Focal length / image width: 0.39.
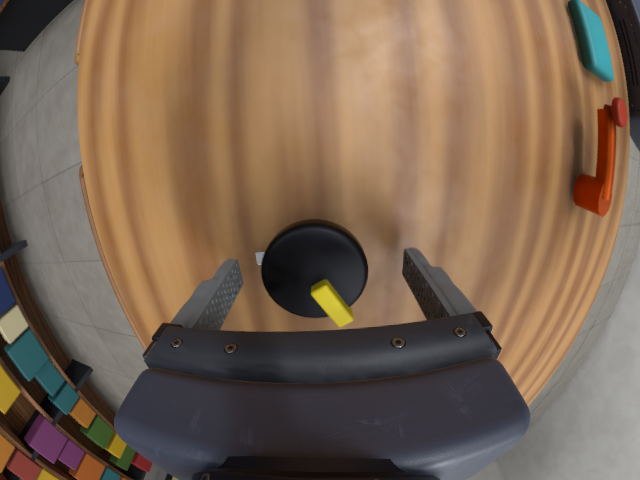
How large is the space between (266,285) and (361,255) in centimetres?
6.2

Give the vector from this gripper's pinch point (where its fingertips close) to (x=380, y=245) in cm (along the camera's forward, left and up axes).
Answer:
(1.7, -4.4, 1.4)

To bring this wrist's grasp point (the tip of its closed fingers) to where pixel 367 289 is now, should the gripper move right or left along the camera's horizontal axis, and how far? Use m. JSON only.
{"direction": "right", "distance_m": 0.038}

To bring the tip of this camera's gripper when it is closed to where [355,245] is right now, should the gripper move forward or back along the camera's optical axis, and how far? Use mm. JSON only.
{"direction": "back", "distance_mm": 21}

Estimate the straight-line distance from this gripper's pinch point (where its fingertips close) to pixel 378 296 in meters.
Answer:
0.065

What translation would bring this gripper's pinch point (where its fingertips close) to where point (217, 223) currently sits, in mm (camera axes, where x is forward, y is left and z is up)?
(11, 77, 31)

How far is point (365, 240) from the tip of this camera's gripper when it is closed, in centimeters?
4.0

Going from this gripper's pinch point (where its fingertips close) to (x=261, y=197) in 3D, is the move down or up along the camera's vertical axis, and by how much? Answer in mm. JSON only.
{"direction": "up", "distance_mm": 48}

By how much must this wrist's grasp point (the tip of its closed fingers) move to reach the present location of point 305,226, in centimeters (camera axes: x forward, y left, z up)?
(-2.4, 0.9, 2.6)

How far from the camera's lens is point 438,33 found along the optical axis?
118mm

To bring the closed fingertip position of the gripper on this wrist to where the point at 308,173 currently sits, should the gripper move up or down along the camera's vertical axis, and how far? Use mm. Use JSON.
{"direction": "up", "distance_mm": 62}

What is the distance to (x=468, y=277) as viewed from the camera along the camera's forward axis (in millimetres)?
190

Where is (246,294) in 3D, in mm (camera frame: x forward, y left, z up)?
(197, 61, -46)

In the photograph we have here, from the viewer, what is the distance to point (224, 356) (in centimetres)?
6.4

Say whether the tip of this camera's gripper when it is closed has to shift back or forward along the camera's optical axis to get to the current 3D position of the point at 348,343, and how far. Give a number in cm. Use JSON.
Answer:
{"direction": "back", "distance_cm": 9.5}

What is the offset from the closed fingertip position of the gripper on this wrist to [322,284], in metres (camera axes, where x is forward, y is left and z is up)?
(-0.017, -0.001, -0.008)

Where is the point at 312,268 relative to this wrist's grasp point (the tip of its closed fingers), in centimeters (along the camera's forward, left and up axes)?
(-1.6, 0.5, 0.1)

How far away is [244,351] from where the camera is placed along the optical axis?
6.6 centimetres

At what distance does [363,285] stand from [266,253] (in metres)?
0.063

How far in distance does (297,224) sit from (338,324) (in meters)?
0.069
